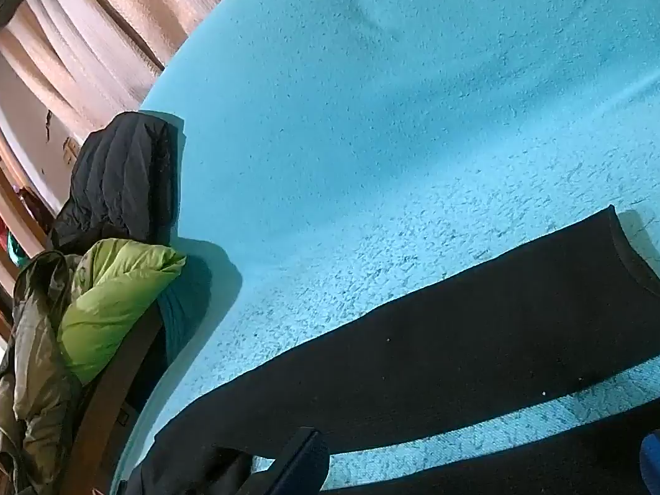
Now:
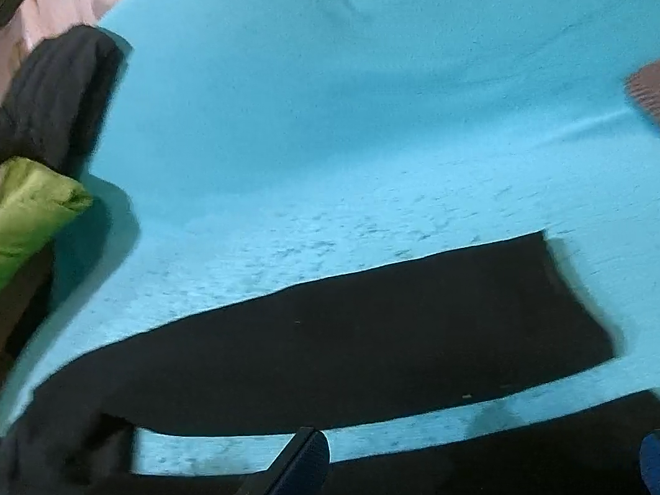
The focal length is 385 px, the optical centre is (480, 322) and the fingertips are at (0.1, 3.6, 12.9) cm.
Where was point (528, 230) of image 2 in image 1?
[600, 207]
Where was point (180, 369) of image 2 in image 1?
[287, 399]
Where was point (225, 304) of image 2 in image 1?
[324, 332]
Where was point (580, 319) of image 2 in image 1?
[645, 298]
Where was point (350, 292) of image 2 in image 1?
[430, 302]
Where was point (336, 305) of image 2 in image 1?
[417, 317]
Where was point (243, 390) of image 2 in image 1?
[342, 411]
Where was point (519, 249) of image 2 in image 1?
[589, 230]
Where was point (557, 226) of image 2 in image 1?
[629, 197]
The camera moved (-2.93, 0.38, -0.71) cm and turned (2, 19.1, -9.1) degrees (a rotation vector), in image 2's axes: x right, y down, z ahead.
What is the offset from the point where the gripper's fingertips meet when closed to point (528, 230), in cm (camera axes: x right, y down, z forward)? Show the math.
Match in image 1: (600, 207)
Lens distortion: too large to triangulate
Depth: about 29.6 cm
Right of the camera = (x - centre x) * depth / focal length = (528 - 480) * 29.6 / 385 = 3.7 cm
Down from the camera = (y - centre y) * depth / focal length = (230 - 322) * 29.6 / 385 = -7.1 cm
From the fingertips = (right, down, depth) - fingertips = (3.7, -7.1, 29.6) - (0.1, 3.6, 12.9) = (3.6, -10.7, 16.7) cm
Is that point where the fingertips would close? no
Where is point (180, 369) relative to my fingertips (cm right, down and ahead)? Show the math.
Match in image 1: (287, 399)
Lens distortion: too large to triangulate
Depth: about 21.1 cm
Right of the camera: about -21.4 cm
Down from the camera: about 3.4 cm
From the fingertips = (right, down, depth) - fingertips = (-21.4, 3.4, 21.1) - (0.1, 3.6, 12.9) = (-21.5, -0.2, 8.2) cm
Is that point where the fingertips would close? no
